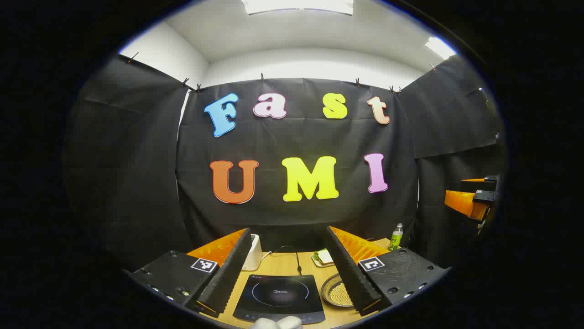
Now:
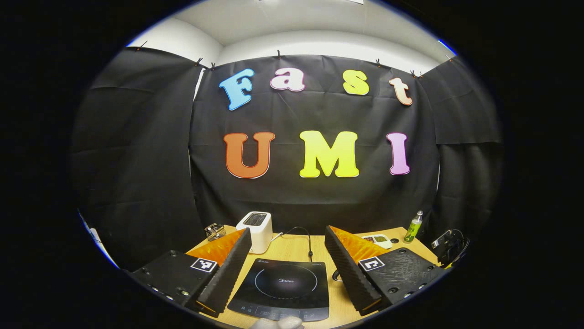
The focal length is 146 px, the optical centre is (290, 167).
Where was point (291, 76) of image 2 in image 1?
[273, 102]
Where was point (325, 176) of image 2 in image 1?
[307, 199]
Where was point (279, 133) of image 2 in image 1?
[262, 161]
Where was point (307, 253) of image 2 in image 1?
[296, 268]
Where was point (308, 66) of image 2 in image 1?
[289, 91]
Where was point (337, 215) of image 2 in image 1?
[322, 233]
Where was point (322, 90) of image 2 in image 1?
[303, 116]
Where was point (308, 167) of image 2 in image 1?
[291, 192]
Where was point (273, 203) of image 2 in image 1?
[260, 225]
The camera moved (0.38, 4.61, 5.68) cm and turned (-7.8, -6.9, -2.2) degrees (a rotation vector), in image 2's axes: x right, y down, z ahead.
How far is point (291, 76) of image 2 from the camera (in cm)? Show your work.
Match in image 1: (273, 102)
Lens distortion: too large to triangulate
Depth ≈ 75.0 cm
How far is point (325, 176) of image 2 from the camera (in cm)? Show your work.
Match in image 1: (307, 199)
Lens distortion: small
Without the rotation = (307, 199) rotated by (7.8, 6.9, 2.2) degrees = (324, 180)
Parallax in y = 180 − 176 = 4 px, too small to triangulate
Depth ≈ 77.0 cm
